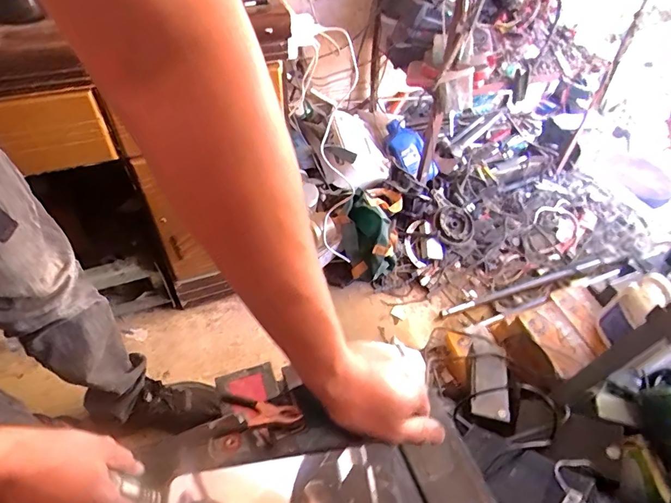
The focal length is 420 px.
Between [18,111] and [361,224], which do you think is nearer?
[18,111]

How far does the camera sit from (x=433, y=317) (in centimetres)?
110.4

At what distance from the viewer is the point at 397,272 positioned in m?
1.19

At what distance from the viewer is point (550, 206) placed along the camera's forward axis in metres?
1.27

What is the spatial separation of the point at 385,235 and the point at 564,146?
773 millimetres

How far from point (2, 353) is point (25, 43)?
75.8cm

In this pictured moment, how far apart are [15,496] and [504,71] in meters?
1.15

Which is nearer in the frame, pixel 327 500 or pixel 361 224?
pixel 327 500

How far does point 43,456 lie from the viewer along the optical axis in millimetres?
342

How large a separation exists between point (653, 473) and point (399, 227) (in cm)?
77.1

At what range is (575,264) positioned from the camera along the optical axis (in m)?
1.19

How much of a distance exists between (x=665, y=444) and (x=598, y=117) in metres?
1.48

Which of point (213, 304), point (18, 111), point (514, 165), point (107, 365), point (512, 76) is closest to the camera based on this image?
point (18, 111)

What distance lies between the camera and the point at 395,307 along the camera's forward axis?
44.38 inches

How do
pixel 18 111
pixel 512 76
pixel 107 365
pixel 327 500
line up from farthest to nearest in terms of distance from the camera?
1. pixel 512 76
2. pixel 107 365
3. pixel 18 111
4. pixel 327 500

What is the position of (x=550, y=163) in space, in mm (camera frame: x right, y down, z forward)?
(690, -282, 1341)

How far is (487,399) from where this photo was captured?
0.77 m

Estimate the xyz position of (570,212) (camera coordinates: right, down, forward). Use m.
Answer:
(0.707, -0.119, 1.257)

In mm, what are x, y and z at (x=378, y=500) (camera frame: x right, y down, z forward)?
(31, 177, 297)

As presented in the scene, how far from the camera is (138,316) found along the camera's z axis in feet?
3.57

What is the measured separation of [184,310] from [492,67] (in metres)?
0.99

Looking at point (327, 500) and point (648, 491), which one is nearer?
point (327, 500)

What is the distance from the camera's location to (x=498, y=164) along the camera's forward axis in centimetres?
136.2
